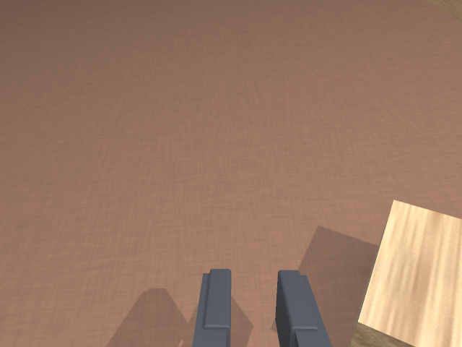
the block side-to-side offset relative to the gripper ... 6.3 cm right
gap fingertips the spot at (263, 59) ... 31.4 cm
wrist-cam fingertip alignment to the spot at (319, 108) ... 6.9 cm right, 5.6 cm up
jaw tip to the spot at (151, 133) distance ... 20.2 cm
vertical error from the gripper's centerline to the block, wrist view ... 0.9 cm up
